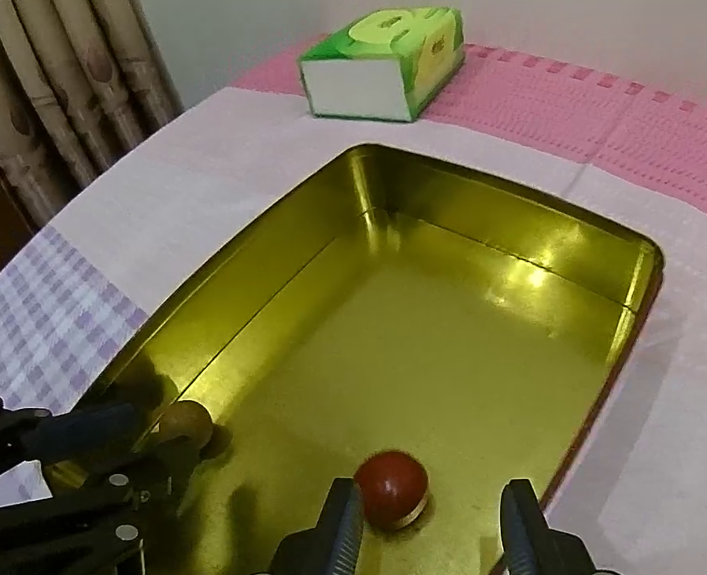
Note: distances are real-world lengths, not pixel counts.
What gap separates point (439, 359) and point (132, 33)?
103.0 centimetres

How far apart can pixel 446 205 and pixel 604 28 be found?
272 mm

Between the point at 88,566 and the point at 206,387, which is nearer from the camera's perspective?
the point at 88,566

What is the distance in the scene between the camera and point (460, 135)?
1.129 feet

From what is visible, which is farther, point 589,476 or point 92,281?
point 92,281

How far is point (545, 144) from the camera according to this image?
31.7 centimetres

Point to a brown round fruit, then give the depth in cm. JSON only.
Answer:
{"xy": [187, 423], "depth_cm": 20.3}

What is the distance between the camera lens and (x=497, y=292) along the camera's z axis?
233mm

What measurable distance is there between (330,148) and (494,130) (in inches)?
4.89

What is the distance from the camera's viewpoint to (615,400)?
0.182 meters

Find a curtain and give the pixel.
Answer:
(40,7)

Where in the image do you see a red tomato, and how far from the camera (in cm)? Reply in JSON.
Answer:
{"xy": [392, 487], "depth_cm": 15.9}

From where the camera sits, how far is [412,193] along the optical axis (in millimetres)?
269

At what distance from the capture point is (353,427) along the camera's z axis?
0.203 metres

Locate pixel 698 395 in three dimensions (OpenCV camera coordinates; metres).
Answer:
(0.152, 0.043, 0.172)

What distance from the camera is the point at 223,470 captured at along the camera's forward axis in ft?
0.667

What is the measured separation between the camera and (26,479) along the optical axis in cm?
22.8

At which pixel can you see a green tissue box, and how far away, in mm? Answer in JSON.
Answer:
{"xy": [386, 62], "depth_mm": 338}

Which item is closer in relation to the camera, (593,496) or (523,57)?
(593,496)

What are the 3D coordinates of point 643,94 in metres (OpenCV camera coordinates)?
(0.241, -0.182, 0.347)

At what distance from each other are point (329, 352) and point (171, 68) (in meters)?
0.968

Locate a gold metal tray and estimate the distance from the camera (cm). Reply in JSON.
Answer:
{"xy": [512, 243], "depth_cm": 24.0}
